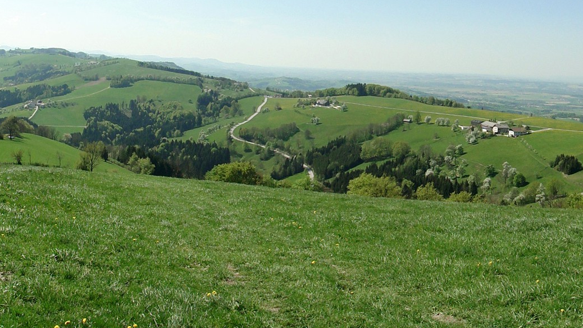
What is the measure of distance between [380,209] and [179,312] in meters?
18.4

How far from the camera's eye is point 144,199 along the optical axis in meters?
28.0

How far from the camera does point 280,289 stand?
15055 mm

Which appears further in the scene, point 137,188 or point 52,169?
point 52,169

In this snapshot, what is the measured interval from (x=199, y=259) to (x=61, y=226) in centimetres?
583

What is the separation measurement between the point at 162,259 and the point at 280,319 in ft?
19.2

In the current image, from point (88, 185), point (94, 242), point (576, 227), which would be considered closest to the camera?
point (94, 242)

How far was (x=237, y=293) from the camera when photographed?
14.5 m

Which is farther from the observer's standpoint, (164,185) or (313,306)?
(164,185)

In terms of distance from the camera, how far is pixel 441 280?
15.6 metres

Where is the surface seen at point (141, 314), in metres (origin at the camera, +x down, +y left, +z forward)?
(3.74, 3.74, 11.59)

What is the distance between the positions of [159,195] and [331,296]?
19.3 meters

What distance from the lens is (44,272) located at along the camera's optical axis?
44.3ft

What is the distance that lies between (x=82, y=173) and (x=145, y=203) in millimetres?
12002

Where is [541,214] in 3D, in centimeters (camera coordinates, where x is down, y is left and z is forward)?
(295, -1470, 2655)

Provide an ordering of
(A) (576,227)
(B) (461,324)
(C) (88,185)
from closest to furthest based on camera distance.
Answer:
(B) (461,324)
(A) (576,227)
(C) (88,185)

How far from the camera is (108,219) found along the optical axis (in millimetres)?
20959

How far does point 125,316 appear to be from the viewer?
11541mm

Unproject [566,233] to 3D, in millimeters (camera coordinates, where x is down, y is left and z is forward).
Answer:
(3040, -11998, 19706)

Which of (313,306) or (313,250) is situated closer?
(313,306)

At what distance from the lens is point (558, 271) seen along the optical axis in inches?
604

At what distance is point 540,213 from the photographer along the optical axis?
2692 centimetres

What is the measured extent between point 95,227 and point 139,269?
5.22m
